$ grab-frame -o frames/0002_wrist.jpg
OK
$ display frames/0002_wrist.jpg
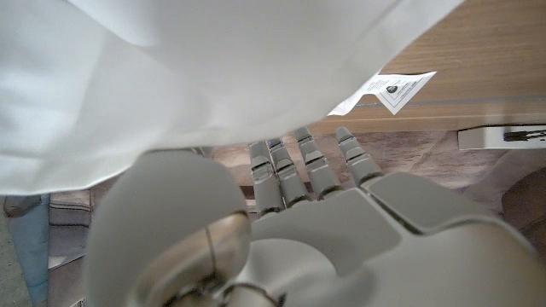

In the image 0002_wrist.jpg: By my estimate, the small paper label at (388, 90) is 201 mm from the camera.
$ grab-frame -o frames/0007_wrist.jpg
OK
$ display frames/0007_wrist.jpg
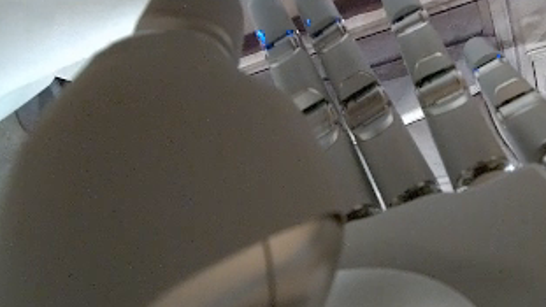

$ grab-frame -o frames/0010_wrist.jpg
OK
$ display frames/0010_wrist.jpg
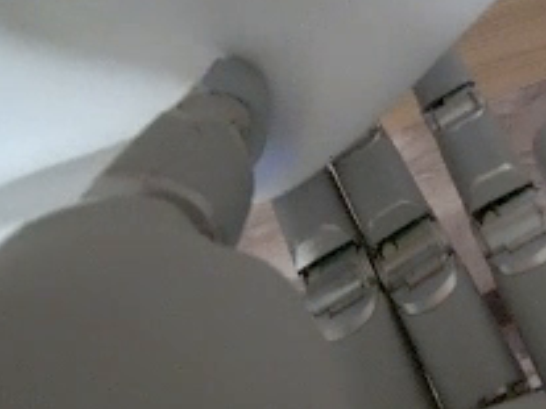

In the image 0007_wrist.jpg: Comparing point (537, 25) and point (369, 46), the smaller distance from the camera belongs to point (537, 25).
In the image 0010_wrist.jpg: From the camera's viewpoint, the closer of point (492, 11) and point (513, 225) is point (513, 225).
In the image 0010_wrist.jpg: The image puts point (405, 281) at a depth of 118 mm.
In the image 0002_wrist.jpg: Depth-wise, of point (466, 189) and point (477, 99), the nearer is point (477, 99).
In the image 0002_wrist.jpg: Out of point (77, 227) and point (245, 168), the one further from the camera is point (77, 227).
